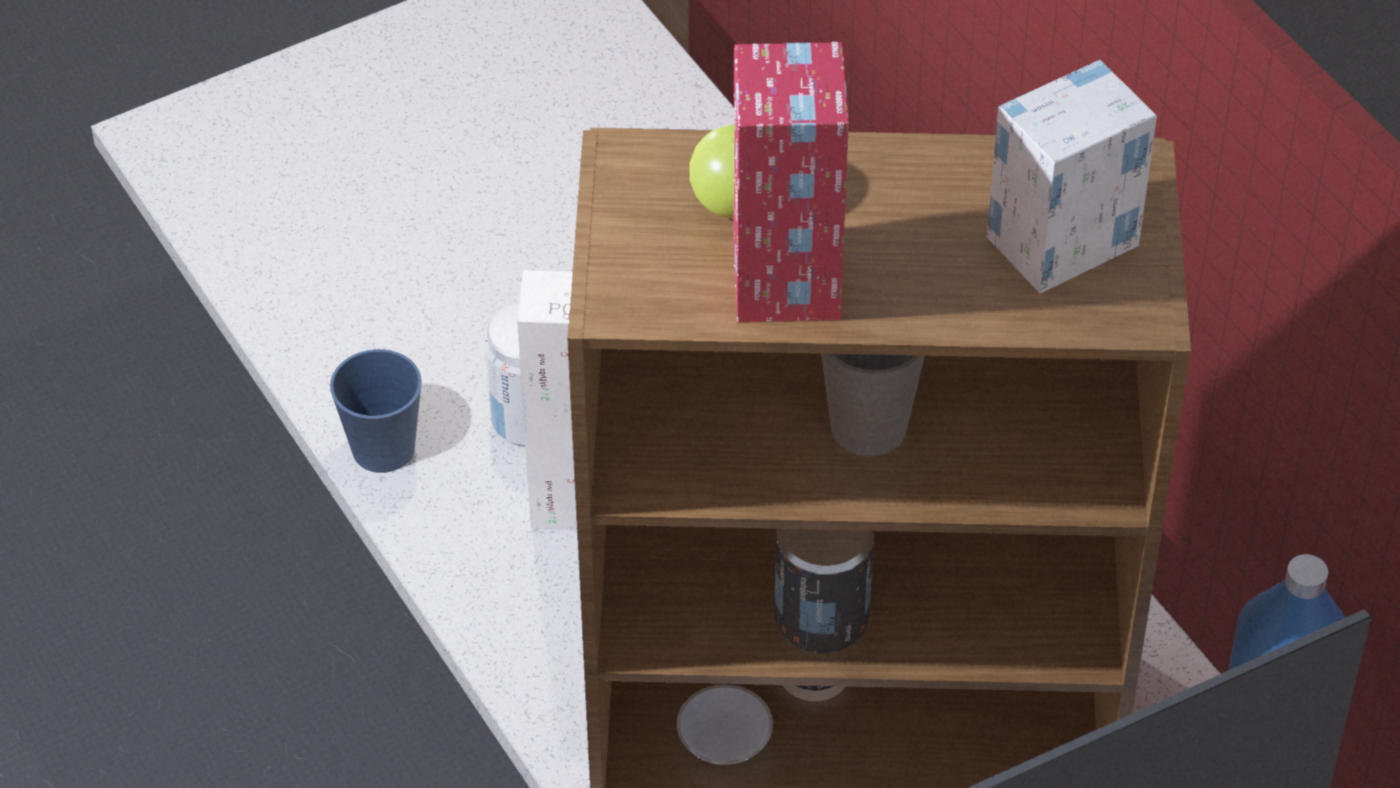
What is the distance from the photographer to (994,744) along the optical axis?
281.5cm

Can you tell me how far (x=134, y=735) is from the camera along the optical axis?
142.54 inches

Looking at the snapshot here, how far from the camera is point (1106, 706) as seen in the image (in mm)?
2742

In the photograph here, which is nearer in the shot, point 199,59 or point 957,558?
point 957,558

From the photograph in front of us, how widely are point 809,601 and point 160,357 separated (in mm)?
1574

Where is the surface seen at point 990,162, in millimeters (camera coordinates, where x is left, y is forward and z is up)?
(-209, 2436, 166)

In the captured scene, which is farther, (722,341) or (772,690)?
(772,690)

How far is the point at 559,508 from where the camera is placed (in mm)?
2955

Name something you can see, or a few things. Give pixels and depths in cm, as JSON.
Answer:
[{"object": "can", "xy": [823, 587], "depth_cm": 256.6}, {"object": "cup", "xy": [378, 407], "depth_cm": 303.8}]

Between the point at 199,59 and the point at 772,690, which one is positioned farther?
the point at 199,59

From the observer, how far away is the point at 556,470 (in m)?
2.916

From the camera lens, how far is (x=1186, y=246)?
2.907 meters

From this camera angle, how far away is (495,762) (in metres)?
3.596

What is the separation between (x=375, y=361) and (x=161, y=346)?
1.038 meters

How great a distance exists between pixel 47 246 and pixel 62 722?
706 mm

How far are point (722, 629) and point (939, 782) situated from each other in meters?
0.265

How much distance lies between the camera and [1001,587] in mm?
2677

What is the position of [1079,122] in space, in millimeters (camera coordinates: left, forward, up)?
(-255, 2279, 183)
